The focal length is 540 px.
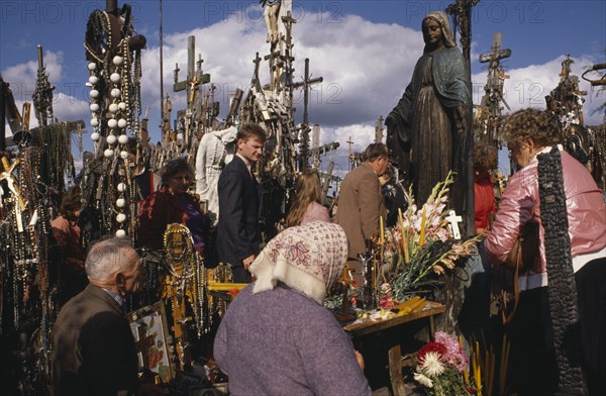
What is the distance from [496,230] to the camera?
3.43 m

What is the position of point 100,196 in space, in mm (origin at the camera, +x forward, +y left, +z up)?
(4172, 1573, 12)

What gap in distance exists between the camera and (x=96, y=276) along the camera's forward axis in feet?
9.48

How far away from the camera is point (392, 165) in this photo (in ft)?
21.2

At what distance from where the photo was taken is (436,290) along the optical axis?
4734 mm

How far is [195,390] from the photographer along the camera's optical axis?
321cm

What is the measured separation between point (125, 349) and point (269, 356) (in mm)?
974

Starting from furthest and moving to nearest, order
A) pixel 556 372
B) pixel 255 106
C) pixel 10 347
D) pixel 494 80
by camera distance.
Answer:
pixel 494 80 > pixel 255 106 > pixel 10 347 > pixel 556 372

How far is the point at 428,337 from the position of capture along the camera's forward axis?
174 inches

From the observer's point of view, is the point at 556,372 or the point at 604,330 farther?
the point at 556,372

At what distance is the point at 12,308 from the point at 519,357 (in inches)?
148

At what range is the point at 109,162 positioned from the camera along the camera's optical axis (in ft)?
13.9

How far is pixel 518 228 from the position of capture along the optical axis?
10.9 ft

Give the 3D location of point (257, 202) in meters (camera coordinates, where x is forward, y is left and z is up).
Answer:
(4.97, 0.43, -0.04)

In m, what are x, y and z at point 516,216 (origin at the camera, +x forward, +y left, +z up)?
(3.33, -1.33, -0.12)

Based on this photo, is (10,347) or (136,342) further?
(10,347)

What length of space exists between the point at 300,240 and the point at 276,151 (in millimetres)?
8816

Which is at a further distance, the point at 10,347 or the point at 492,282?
the point at 492,282

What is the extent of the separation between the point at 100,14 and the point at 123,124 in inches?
33.9

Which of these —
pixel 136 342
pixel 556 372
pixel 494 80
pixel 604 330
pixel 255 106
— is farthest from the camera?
pixel 494 80

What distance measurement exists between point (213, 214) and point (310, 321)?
573 centimetres

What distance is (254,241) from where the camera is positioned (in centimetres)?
480

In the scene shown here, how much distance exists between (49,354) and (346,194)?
3.13m
